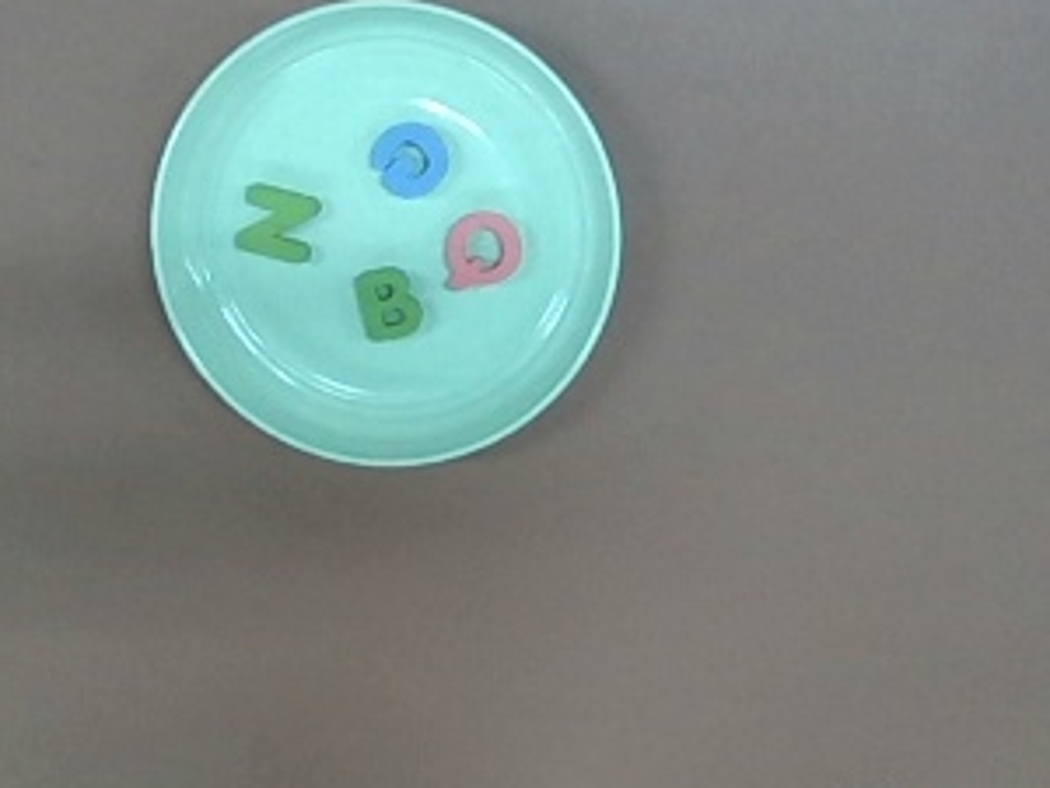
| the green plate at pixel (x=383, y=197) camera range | 59.1 cm |
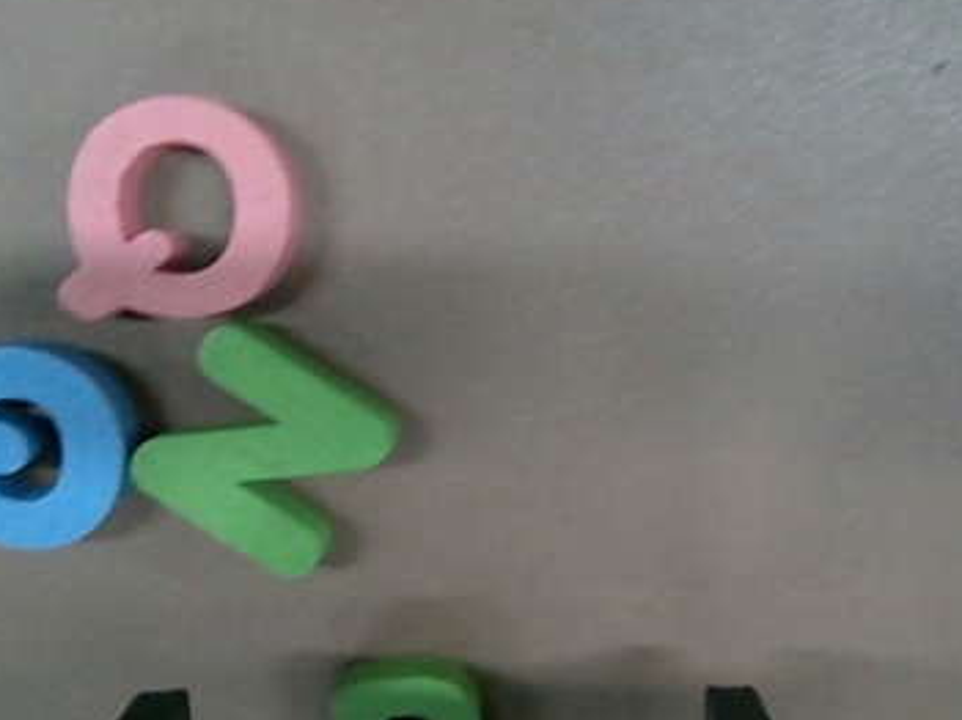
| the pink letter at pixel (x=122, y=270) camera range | 15.5 cm |
